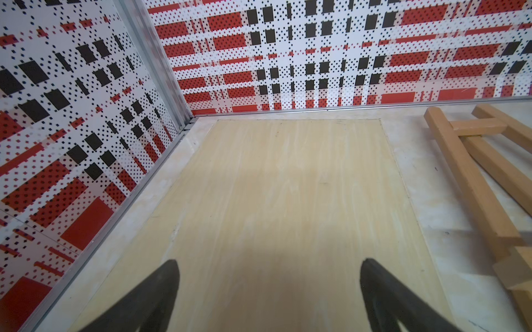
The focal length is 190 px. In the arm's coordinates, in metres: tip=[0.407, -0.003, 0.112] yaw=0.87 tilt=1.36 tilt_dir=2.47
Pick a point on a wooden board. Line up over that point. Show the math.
Wooden board: at (285, 202)
Going straight down, the gripper lands at: (283, 320)
Error right in the picture ≈ 0.010 m
Error up in the picture ≈ 0.107 m
Picture right, in the arm's axes = (cos(yaw), sin(yaw)) = (cos(0.87), sin(0.87)) = (0.645, 0.764)
Picture up, in the arm's axes = (-sin(yaw), cos(yaw)) = (-0.764, 0.645)
Move = error right · picture right + error up · picture up = 0.010 · (0.645, 0.764) + 0.107 · (-0.764, 0.645) = (-0.075, 0.077) m
Target = tip + move = (0.407, -0.003) + (-0.075, 0.077) = (0.332, 0.074) m
Distance to move = √((-0.075)² + 0.077²) = 0.107 m
Lined up before the move (within 0.02 m)? 0.107 ≥ 0.02, so no
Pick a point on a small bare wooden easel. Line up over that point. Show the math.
Small bare wooden easel: at (460, 141)
Going straight down, the gripper lands at: (283, 320)
Error right in the picture ≈ 0.248 m
Error up in the picture ≈ 0.168 m
Picture right, in the arm's axes = (cos(yaw), sin(yaw)) = (cos(0.87), sin(0.87)) = (0.645, 0.764)
Picture up, in the arm's axes = (-sin(yaw), cos(yaw)) = (-0.764, 0.645)
Move = error right · picture right + error up · picture up = 0.248 · (0.645, 0.764) + 0.168 · (-0.764, 0.645) = (0.032, 0.298) m
Target = tip + move = (0.407, -0.003) + (0.032, 0.298) = (0.439, 0.295) m
Distance to move = √(0.032² + 0.298²) = 0.300 m
Lined up before the move (within 0.02 m)? 0.300 ≥ 0.02, so no
